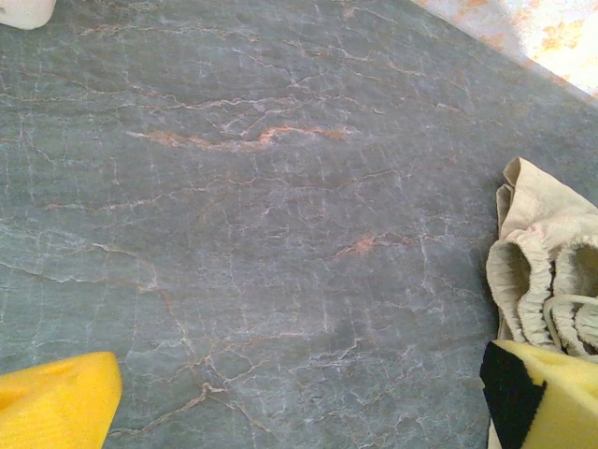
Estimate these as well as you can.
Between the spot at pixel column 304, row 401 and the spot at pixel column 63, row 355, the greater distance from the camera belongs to the spot at pixel column 304, row 401.
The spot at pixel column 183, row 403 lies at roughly 19.9cm from the camera.
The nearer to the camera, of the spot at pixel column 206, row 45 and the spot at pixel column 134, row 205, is the spot at pixel column 134, row 205.
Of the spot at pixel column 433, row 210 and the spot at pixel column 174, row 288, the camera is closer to the spot at pixel column 174, row 288.
